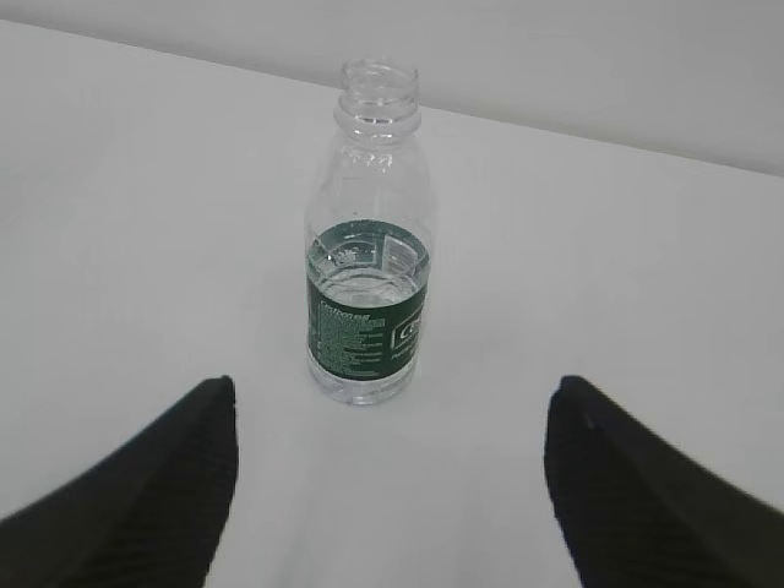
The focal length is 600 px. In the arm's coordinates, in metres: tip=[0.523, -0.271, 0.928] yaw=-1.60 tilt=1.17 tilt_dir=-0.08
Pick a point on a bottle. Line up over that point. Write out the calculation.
Bottle: at (369, 300)
Spot straight below the gripper: below the picture
Gap right in the picture ≈ 0.005 m
Gap up in the picture ≈ 0.106 m
Picture right, in the arm's axes = (cos(yaw), sin(yaw)) = (cos(-1.60), sin(-1.60)) = (-0.029, -1.000)
Picture up, in the arm's axes = (-sin(yaw), cos(yaw)) = (1.000, -0.029)
Move = gap right * picture right + gap up * picture up = 0.005 * (-0.029, -1.000) + 0.106 * (1.000, -0.029) = (0.106, -0.008) m
Goal = tip + move = (0.523, -0.271) + (0.106, -0.008) = (0.629, -0.279) m
Distance to move = sqrt(0.106^2 + (-0.008)^2) = 0.106 m
Already lined up (within 0.02 m)? 0.106 >= 0.02, so no
